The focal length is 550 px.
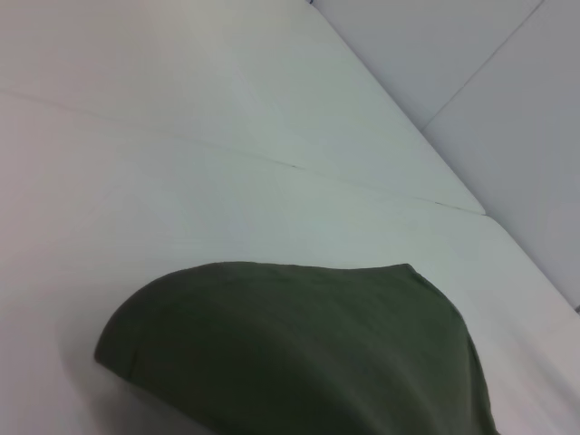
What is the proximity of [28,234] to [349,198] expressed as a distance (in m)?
0.342

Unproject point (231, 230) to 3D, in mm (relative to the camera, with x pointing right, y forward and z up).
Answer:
(-36, 374, -7)

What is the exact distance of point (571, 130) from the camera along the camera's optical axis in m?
0.812

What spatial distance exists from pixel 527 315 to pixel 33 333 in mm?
564

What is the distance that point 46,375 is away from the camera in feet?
0.722

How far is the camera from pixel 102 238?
0.293 m

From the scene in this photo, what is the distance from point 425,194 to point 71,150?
0.509 meters

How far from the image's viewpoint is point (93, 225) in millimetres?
296

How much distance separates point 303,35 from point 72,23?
0.534 metres

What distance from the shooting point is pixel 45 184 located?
0.296 metres

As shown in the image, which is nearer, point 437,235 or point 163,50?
point 163,50

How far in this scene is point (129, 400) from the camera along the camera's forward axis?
0.773ft

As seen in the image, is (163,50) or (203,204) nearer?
(203,204)

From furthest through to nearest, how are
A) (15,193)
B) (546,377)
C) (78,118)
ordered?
(546,377), (78,118), (15,193)

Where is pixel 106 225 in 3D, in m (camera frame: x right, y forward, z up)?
(-0.097, 0.302, -0.002)

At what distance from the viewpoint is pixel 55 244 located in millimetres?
271

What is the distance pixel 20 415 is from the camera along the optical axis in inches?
7.99
